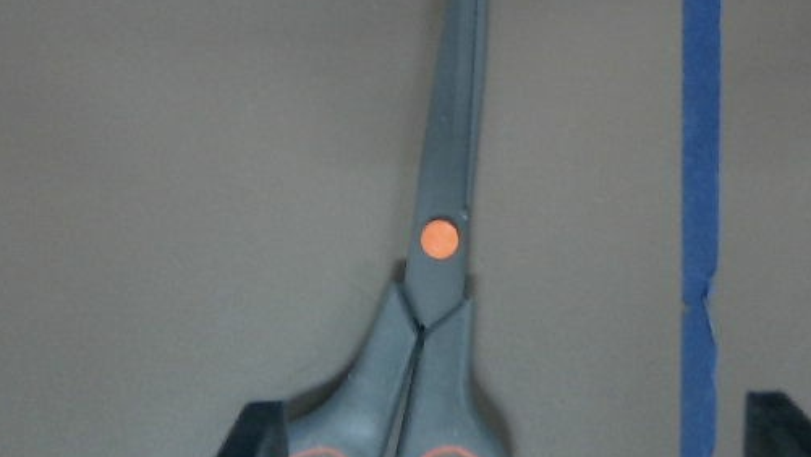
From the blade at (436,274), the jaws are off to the right as seen in the photo.
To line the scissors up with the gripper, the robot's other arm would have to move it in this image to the right.
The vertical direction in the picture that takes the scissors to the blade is up.
